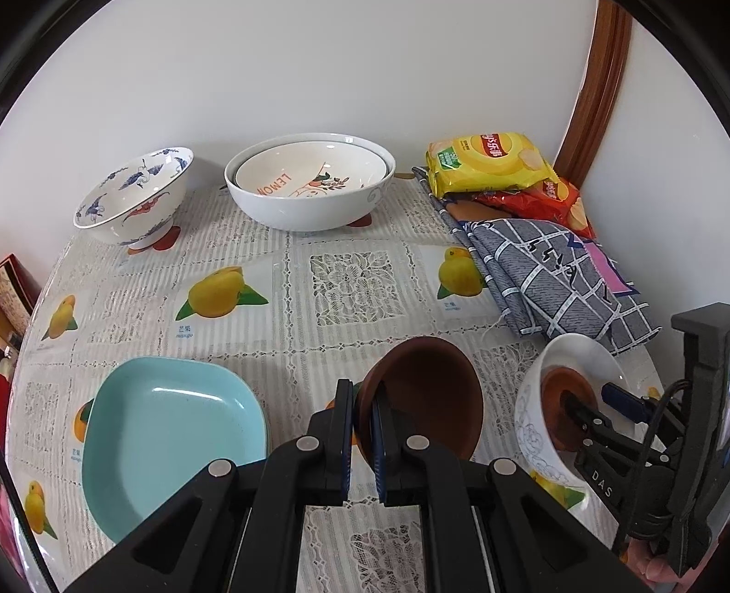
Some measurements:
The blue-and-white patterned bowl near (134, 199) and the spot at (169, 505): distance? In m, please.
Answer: My estimate is 0.435 m.
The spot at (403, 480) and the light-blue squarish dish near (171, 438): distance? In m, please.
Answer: My estimate is 0.177 m.
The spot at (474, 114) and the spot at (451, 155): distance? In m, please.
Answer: My estimate is 0.143 m.
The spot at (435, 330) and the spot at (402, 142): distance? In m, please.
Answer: My estimate is 0.328 m.
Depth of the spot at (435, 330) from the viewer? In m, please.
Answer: About 0.242 m.
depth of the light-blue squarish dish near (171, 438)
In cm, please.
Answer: That's 14.7 cm.
